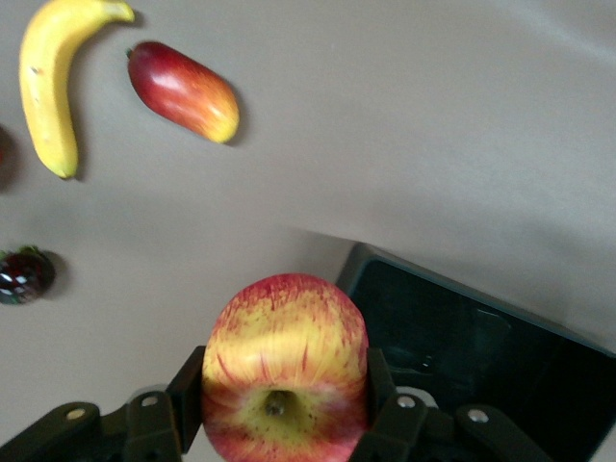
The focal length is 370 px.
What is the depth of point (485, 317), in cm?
46.5
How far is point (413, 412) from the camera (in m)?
0.108
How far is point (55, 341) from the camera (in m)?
0.461
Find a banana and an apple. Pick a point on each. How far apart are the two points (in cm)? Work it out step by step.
Banana: pixel (63, 24), depth ≈ 36.0 cm
Apple: pixel (283, 387), depth ≈ 12.4 cm
Difference across the image ≈ 34.5 cm
Depth difference = 36.0 - 12.4 = 23.6 cm
Distance = √(difference across the image² + depth difference²) = √(34.5² + 23.6²) = 41.8 cm
